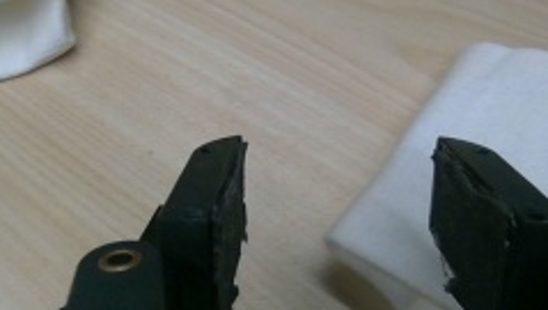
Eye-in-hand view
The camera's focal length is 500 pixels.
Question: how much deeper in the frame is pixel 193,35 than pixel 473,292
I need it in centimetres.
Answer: about 9.6 cm

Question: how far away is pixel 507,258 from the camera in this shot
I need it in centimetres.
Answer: about 6.8 cm

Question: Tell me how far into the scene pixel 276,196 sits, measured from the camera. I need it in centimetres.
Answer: about 14.1 cm

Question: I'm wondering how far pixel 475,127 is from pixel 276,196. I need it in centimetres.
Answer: about 5.7 cm

